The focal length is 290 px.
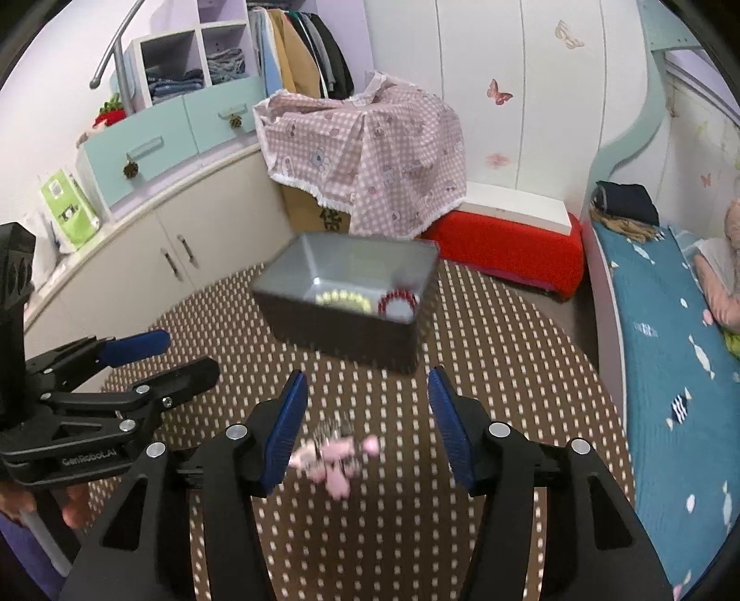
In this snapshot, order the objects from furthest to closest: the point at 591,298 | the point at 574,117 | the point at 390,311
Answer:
1. the point at 591,298
2. the point at 574,117
3. the point at 390,311

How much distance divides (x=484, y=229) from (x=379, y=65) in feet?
3.324

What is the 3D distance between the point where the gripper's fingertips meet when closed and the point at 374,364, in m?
0.106

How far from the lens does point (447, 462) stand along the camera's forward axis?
172mm

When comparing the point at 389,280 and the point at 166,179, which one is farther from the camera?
the point at 166,179

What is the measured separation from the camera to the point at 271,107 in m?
0.808

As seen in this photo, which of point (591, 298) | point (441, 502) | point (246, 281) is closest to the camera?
point (441, 502)

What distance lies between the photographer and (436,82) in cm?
104.3

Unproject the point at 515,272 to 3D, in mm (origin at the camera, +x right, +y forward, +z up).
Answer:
(705, 1194, 163)

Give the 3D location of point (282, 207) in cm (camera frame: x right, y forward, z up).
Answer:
(-33.7, 109.1, 41.1)

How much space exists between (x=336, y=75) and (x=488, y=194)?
0.945 metres

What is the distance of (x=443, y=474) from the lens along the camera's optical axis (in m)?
0.166

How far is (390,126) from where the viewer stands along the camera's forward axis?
0.750 metres

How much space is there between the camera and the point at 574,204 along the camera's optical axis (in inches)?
43.77

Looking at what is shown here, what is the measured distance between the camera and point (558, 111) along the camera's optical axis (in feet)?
2.789

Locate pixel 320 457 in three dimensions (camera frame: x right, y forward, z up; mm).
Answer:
(-31, 180, -105)

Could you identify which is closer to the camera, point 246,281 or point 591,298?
point 246,281

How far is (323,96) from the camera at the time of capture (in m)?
1.037

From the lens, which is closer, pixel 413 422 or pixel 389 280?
pixel 413 422

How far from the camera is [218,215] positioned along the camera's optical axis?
2.764 ft

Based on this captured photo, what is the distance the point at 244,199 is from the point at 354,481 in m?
0.999

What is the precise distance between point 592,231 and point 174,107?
168.8 cm

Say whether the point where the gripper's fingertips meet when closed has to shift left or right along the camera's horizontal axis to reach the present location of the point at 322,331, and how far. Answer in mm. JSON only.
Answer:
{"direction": "left", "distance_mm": 35}

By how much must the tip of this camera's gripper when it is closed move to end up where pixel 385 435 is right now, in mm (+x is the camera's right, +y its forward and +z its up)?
(15, 65, -57)

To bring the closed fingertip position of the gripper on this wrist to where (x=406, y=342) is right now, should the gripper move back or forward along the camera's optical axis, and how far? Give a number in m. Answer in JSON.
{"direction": "forward", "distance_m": 0.067}

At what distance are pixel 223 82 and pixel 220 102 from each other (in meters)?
0.113

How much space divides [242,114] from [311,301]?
1.076 meters
